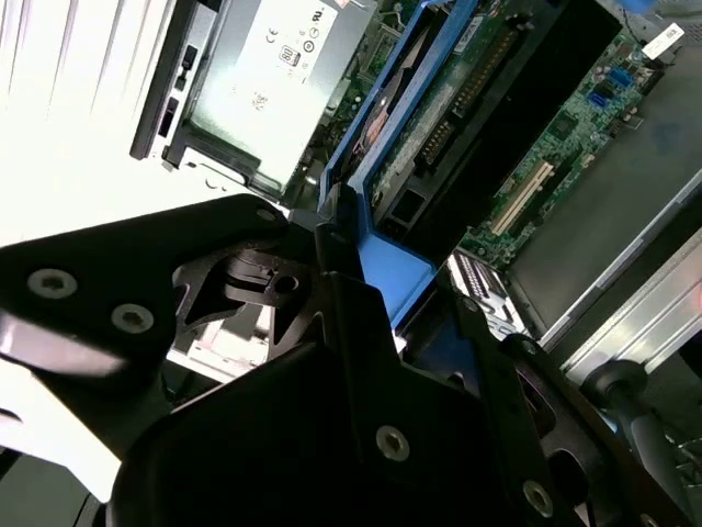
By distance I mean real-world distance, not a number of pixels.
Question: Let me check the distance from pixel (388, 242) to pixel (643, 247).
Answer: about 0.257 m

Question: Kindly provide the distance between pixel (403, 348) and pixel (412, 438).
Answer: about 0.063 m

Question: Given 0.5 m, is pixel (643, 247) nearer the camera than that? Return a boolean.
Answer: true

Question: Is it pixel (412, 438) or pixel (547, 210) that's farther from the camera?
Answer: pixel (547, 210)

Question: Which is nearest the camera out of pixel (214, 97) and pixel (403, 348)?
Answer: pixel (403, 348)

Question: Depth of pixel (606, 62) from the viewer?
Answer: about 0.384 m

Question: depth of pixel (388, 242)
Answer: about 0.133 m

